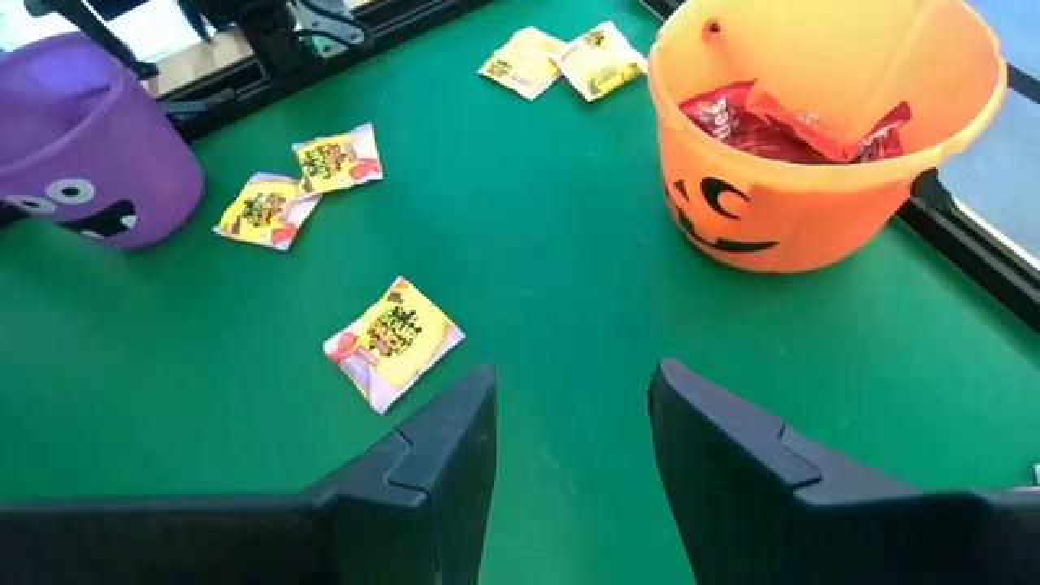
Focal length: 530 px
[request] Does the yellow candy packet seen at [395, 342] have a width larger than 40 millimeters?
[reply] Yes
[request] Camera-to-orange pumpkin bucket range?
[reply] 348 millimeters
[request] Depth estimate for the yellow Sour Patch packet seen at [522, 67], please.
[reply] 529 millimeters
